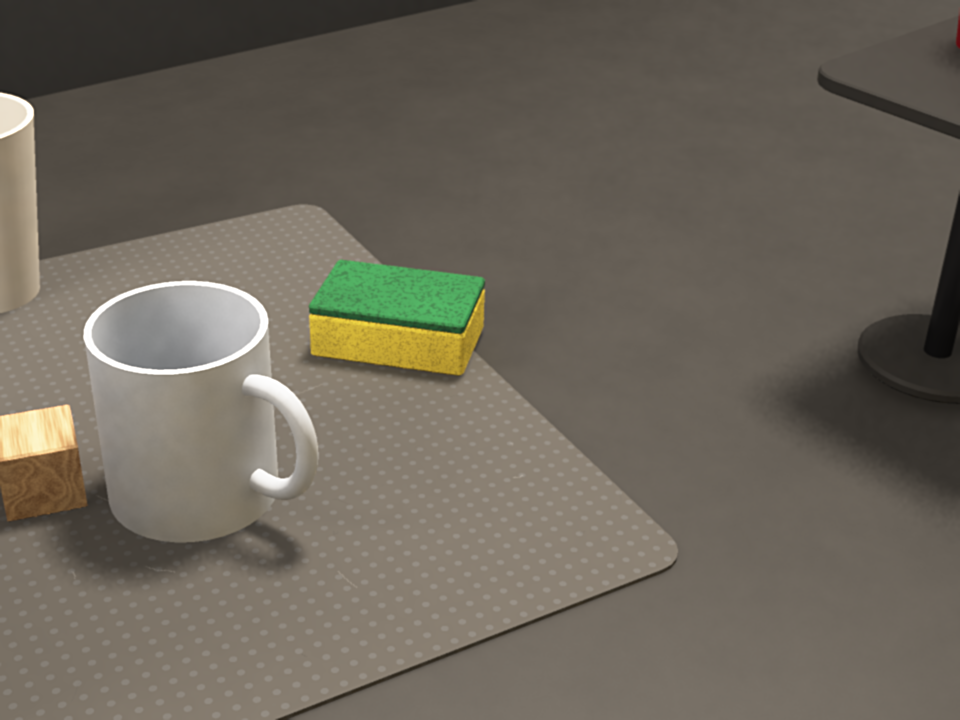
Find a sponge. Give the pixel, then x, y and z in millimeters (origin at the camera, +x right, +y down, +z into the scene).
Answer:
[397,317], at (-46, -24, 773)

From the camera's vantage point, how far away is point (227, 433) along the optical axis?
635 millimetres

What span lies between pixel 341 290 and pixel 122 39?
55.1 centimetres

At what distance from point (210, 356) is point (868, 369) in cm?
37.5

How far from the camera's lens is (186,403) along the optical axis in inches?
24.29

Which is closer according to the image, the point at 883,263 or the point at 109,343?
the point at 109,343

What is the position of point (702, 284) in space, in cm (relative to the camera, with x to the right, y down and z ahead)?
(14.3, -4.8, 88.9)

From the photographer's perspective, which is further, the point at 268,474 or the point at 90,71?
the point at 90,71

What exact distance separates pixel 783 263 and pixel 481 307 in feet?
0.74

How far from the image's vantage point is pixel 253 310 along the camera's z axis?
0.66 metres

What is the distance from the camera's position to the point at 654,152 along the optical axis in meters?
1.06

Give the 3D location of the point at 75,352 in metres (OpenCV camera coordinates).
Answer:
(-0.233, -0.004, 0.798)

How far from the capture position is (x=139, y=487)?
645 mm

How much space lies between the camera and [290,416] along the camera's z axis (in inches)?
24.47

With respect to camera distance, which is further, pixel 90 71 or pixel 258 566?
pixel 90 71

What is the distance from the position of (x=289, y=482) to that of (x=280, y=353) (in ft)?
0.56

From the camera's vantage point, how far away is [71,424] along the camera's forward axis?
673 millimetres

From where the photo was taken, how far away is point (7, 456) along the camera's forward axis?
649 millimetres
